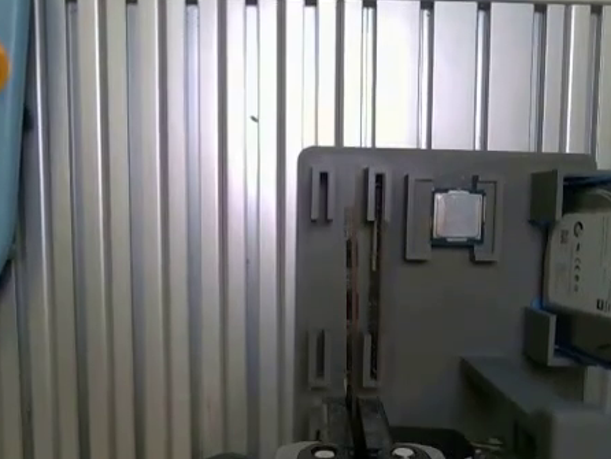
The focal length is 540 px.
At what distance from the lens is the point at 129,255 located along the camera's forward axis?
37.2cm

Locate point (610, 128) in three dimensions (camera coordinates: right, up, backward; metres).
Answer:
(0.213, 0.071, -0.379)

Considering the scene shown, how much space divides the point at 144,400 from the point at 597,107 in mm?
378

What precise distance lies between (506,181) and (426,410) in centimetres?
16.7

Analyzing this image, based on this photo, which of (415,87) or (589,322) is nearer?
(589,322)

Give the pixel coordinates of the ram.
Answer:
(352,347)

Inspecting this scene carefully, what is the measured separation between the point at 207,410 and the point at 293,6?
28.3 cm

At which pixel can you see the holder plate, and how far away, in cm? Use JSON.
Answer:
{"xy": [448, 332], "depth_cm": 37.0}

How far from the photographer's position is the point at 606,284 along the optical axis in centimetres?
29.5

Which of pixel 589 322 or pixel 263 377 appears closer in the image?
pixel 589 322

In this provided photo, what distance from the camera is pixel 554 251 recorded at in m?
0.352

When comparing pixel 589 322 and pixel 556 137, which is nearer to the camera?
pixel 589 322

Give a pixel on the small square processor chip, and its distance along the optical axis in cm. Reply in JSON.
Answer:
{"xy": [459, 217], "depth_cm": 35.8}

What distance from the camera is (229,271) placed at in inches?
14.73

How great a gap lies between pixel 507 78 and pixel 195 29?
21.5 centimetres

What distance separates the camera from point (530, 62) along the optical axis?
377 millimetres

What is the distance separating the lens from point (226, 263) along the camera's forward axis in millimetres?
374

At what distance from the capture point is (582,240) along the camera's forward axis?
0.321 metres

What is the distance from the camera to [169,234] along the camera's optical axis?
37.3cm

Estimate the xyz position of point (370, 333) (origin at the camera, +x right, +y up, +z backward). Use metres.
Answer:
(0.044, -0.070, -0.359)
